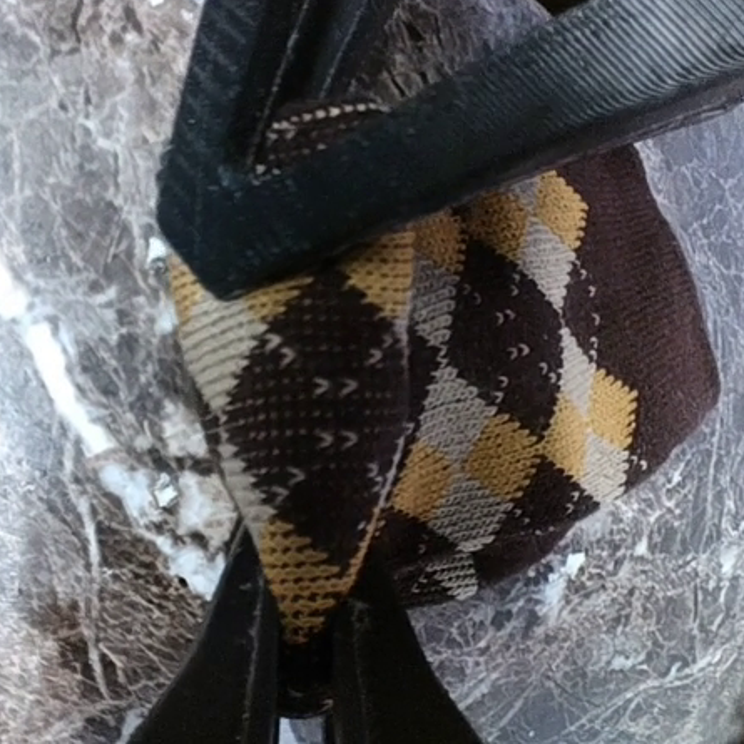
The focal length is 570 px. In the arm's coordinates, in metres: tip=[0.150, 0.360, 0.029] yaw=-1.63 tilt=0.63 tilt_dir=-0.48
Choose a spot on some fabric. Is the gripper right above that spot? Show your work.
Fabric: pixel (433, 400)
Going straight down, the gripper lands at: (303, 548)
Error right in the image: about 0.023 m
Error up in the image: about 0.021 m
Image right, in the arm's axes = (cos(yaw), sin(yaw)) = (cos(-1.63), sin(-1.63)) = (-0.059, -0.998)
Image up, in the arm's axes = (-sin(yaw), cos(yaw)) = (0.998, -0.059)
Move = error right * image right + error up * image up = 0.023 * (-0.059, -0.998) + 0.021 * (0.998, -0.059) = (0.020, -0.024) m
New position = tip + move = (0.150, 0.360) + (0.020, -0.024) = (0.170, 0.336) m
Length of the move = sqrt(0.020^2 + (-0.024)^2) = 0.031 m
Lined up (within 0.02 m)? 0.031 >= 0.02, so no
